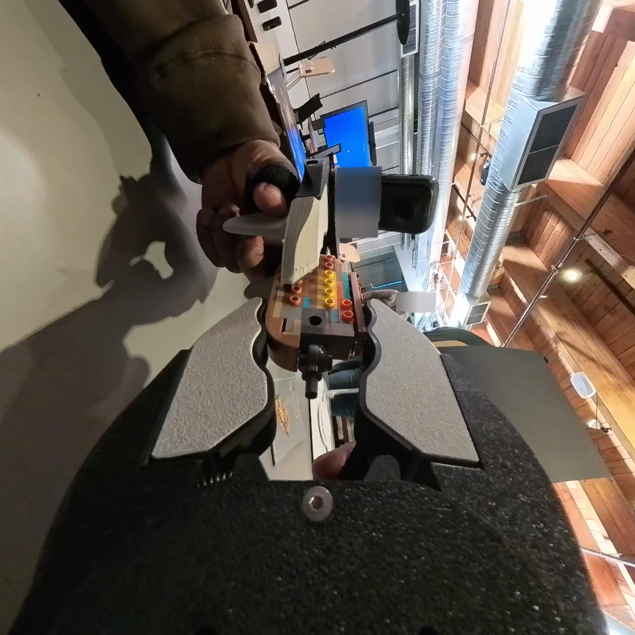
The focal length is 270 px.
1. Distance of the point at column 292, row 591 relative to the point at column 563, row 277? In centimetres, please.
425.7 centimetres
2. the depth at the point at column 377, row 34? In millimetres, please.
4091 millimetres
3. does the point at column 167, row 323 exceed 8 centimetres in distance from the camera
Yes
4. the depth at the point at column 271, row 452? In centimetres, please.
30.7 centimetres
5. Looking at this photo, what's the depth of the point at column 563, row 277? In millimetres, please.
3125 millimetres
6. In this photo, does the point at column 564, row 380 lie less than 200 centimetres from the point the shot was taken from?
No
